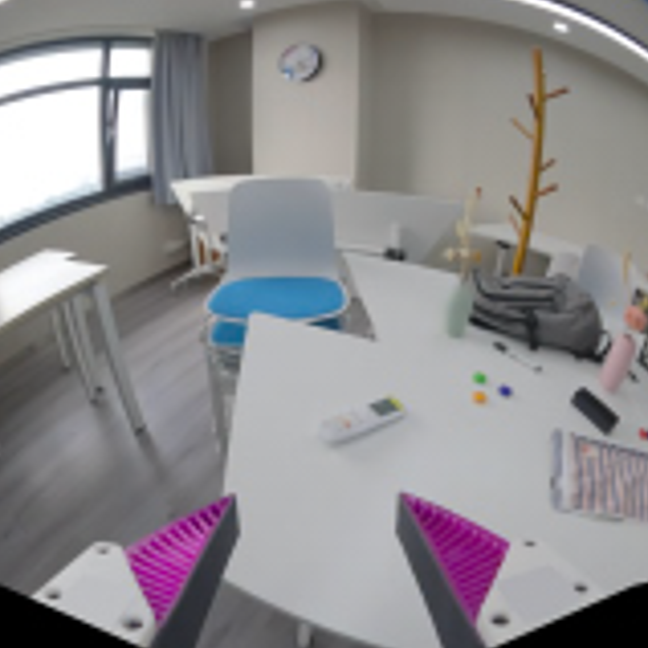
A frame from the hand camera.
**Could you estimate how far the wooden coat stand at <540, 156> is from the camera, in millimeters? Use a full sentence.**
The wooden coat stand at <540, 156> lies at roughly 1113 mm from the camera.

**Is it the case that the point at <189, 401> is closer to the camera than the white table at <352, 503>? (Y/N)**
N

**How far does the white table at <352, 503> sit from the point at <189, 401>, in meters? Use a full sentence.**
Measured point to point, the point at <189, 401> and the white table at <352, 503> are 1.560 m apart.

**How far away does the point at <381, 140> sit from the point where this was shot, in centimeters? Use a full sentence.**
The point at <381, 140> lies at roughly 270.5 cm from the camera.

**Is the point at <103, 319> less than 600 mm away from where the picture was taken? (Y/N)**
N

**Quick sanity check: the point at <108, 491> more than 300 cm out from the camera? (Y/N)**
N

